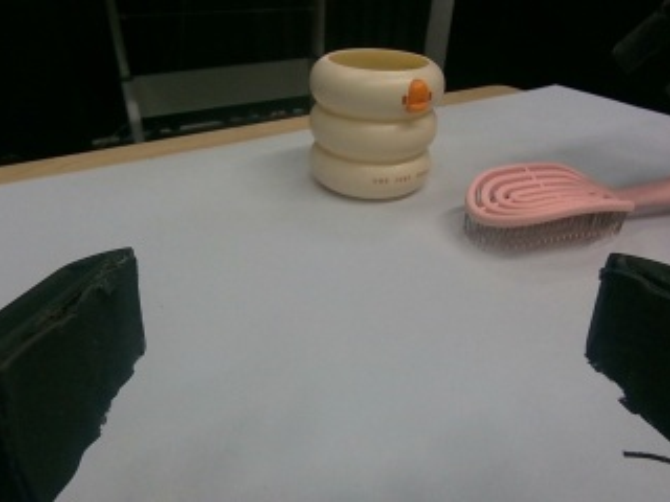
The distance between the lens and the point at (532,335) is 246 mm.
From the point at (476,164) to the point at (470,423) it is 295 mm.
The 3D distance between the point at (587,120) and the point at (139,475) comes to 596 mm.
